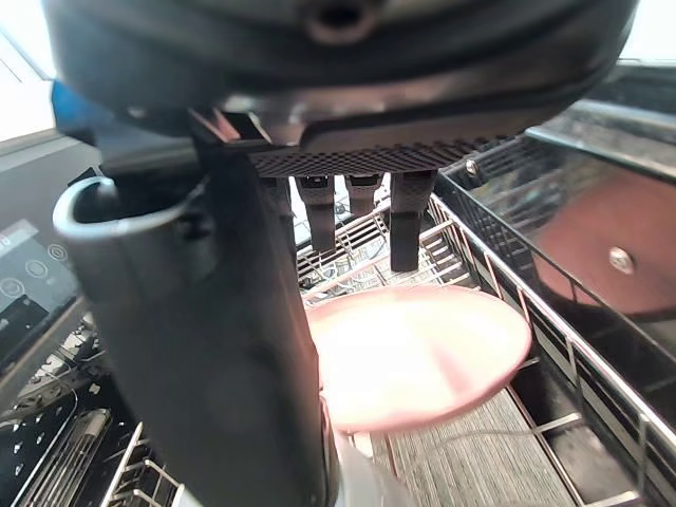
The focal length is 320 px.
Q1. distance from camera to the spot at <275, 365> (cm)?
A1. Roughly 6.2cm from the viewpoint.

Q2. How much deeper does the spot at <336, 456> sit in the image than the spot at <269, 474> (cm)?
A2. 2.5cm more distance.

Q3. Is the spot at <375, 486> less than 5cm out from the lens? Reply YES or NO.
A3. NO

Q4. How far do you reckon the spot at <295, 60> is from the spot at <269, 474> (cm)?
A4. Somewhere around 7.5cm.

Q5. Can you tell how far the spot at <427, 194> is from the camera (cm)?
A5. It's 13.3cm away.

Q6. How much distance separates the camera from the spot at <295, 60> (cm)?
A6. The camera is 4.3cm from the spot at <295, 60>.

Q7. the camera and the spot at <404, 38> less than 3.1cm apart? Reply YES or NO.
A7. NO

